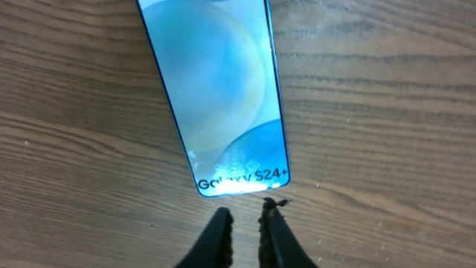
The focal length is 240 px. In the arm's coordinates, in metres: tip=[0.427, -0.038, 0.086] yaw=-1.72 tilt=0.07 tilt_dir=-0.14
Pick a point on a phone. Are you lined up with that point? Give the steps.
Phone: at (210, 34)
Where the gripper would land: (237, 138)
Error right in the picture ≈ -0.016 m
Error up in the picture ≈ 0.068 m
Picture right, in the arm's axes = (cos(yaw), sin(yaw)) = (cos(-1.72), sin(-1.72)) = (-0.149, -0.989)
Picture up, in the arm's axes = (-sin(yaw), cos(yaw)) = (0.989, -0.149)
Move = error right · picture right + error up · picture up = -0.016 · (-0.149, -0.989) + 0.068 · (0.989, -0.149) = (0.070, 0.006) m
Target = tip + move = (0.427, -0.038) + (0.070, 0.006) = (0.497, -0.032) m
Distance to move = √(0.070² + 0.006²) = 0.070 m
Lined up (within 0.02 m)? 0.070 ≥ 0.02, so no
